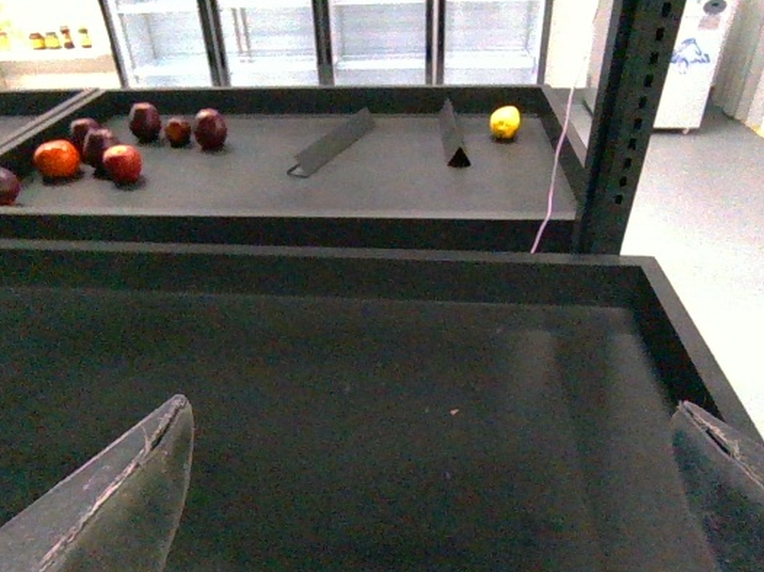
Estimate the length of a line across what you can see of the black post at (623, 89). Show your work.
Physical size ~ 6.9 cm
Edge pixels: (599, 85), (659, 97)
Size in the image = sqrt((659 - 599)**2 + (97 - 85)**2) = 61 px
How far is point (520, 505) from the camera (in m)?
0.540
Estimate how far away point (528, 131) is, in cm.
133.8
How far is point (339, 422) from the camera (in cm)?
63.2
